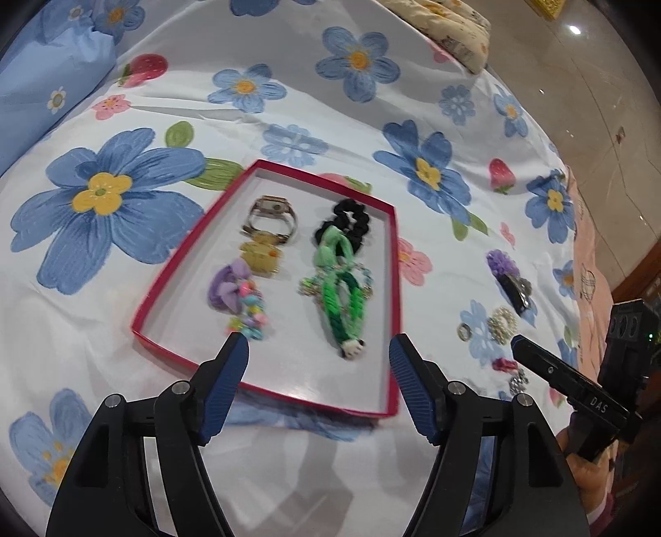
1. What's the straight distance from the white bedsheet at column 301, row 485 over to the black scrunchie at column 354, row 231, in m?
approx. 0.266 m
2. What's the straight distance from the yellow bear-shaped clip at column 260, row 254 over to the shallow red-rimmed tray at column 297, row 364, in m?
approx. 0.104 m
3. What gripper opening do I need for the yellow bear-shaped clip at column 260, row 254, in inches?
approx. 1.4 in
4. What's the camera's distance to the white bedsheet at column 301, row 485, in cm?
approx. 11.1 cm
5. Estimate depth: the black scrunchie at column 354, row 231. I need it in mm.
approx. 305 mm
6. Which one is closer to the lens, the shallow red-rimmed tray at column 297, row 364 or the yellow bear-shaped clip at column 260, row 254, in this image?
the shallow red-rimmed tray
